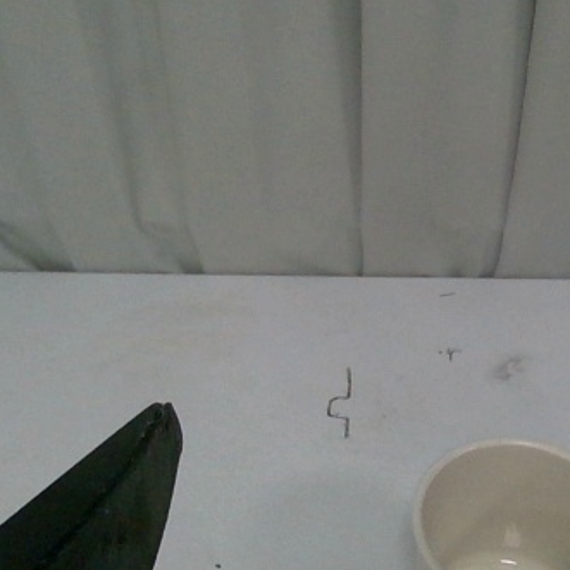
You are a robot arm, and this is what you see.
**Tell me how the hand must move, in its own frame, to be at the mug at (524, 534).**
Shift 0.065 metres to the right, 0.233 metres down and 0.163 metres forward.

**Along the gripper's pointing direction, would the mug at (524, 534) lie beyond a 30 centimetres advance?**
no

